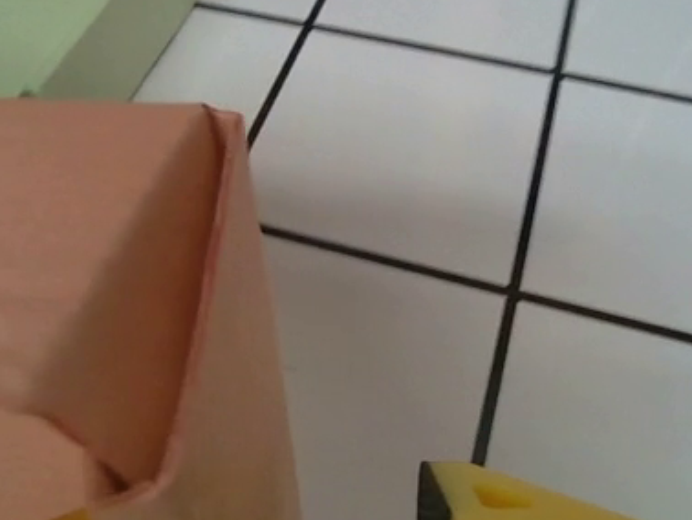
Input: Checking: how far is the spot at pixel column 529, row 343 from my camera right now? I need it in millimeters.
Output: That's 213 mm.
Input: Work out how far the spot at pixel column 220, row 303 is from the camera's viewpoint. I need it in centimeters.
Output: Somewhere near 6.8 cm.
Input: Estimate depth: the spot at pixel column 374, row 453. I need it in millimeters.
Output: Roughly 195 mm.
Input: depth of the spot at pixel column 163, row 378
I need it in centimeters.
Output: 5.7 cm.
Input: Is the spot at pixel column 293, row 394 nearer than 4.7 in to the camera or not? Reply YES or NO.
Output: NO.
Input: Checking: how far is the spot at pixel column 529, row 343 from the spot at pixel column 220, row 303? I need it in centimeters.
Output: My estimate is 16.0 cm.
